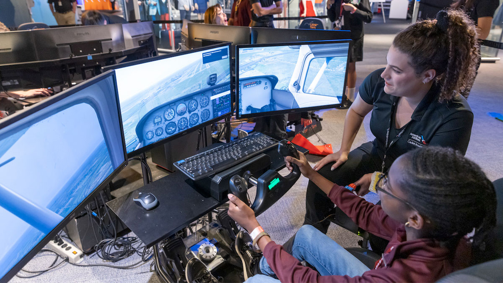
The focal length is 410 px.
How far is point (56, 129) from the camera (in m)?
1.163
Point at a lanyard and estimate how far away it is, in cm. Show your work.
Position in the image: (387, 134)
Endpoints: (382, 172), (395, 101)
Apparent size = √((395 - 382)² + (172 - 101)²) = 72 px
True size ≈ 32.1 cm
Depth = focal length · true size / apparent size = 410 · 32.1 / 72 = 182.8 cm
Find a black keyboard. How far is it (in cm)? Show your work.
Position in the image: (225, 155)
Endpoints: (181, 170), (274, 139)
Apparent size = √((274 - 181)² + (170 - 139)²) = 98 px
True size ≈ 39.3 cm
Depth = focal length · true size / apparent size = 410 · 39.3 / 98 = 164.4 cm
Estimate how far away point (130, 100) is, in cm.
151.1
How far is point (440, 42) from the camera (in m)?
1.579
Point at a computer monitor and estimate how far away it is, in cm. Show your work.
Position in the image: (172, 94)
Endpoints: (122, 122), (229, 65)
Apparent size = √((229 - 122)² + (122 - 65)²) = 121 px
True size ≈ 48.9 cm
Depth = focal length · true size / apparent size = 410 · 48.9 / 121 = 165.7 cm
